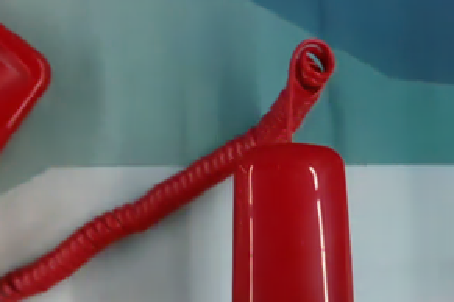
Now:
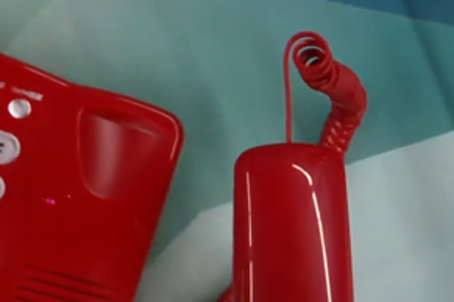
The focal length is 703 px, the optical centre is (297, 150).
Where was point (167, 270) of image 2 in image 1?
[0, 214]
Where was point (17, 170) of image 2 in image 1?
out of view
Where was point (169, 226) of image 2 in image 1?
[15, 171]
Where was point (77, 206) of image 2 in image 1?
out of view
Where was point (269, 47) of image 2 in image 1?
[169, 24]
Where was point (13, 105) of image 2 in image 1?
out of view
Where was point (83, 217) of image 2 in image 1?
out of view
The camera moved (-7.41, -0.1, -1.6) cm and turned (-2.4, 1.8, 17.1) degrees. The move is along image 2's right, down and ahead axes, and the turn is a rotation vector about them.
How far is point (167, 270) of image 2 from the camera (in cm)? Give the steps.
Match in image 1: (0, 214)
Lens distortion: small
Corrected for the turn = (0, 214) rotated by (2.4, -1.8, -17.1) degrees = (4, 274)
Disparity in x = 4 - 167 = -163 px
Pixels from centre = 4 - 297 = -293 px
Depth = (focal length * move right - pixels from centre * move ahead) / disparity = (703 * (-7.41) - (-293) * (-1.6)) / (-163) = (-5209.23 - 468.8) / (-163) = -5678.03 / (-163) = 34.8 cm
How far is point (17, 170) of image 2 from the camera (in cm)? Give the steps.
Match in image 1: out of view, so can't triangulate
Depth: about 30.7 cm
